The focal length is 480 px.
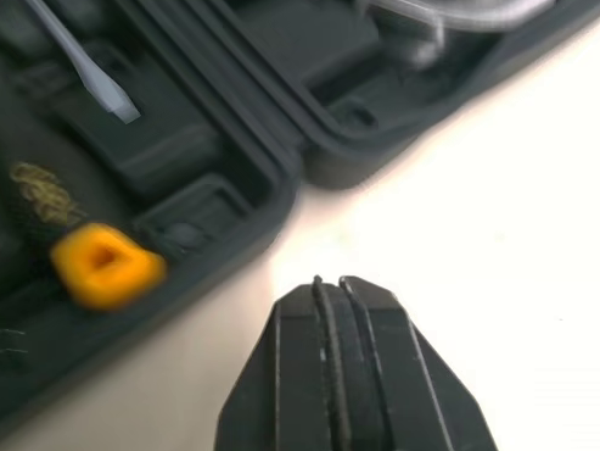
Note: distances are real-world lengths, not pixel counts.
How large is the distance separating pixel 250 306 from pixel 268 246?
0.059ft

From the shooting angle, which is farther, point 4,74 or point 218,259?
point 4,74

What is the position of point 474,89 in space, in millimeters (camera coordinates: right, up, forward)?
(55, 43, 152)

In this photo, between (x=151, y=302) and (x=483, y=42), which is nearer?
(x=151, y=302)

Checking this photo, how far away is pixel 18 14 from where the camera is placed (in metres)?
0.15

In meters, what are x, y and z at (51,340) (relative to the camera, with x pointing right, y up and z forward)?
(-0.062, -0.029, 0.119)

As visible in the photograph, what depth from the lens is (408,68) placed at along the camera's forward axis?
16.7 centimetres

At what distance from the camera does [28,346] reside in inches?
4.62

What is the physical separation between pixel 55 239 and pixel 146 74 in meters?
0.06

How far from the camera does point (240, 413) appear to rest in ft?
0.20

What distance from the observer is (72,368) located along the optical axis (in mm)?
104

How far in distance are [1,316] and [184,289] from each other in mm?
49

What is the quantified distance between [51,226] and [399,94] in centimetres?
11.3

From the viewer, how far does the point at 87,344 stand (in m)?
0.11

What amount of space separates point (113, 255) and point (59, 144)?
37 mm

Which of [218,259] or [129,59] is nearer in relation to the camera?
[218,259]

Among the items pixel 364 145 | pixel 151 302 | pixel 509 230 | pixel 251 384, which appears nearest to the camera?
pixel 251 384

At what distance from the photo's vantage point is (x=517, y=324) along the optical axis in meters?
0.15

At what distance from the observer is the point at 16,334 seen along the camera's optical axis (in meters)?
0.12

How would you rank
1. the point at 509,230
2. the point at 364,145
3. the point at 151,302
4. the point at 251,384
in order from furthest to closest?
the point at 509,230 → the point at 364,145 → the point at 151,302 → the point at 251,384

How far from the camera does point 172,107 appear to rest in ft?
0.47

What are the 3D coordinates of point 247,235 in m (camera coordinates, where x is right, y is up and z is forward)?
(-0.013, -0.003, 0.121)

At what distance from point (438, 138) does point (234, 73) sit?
7.7 centimetres
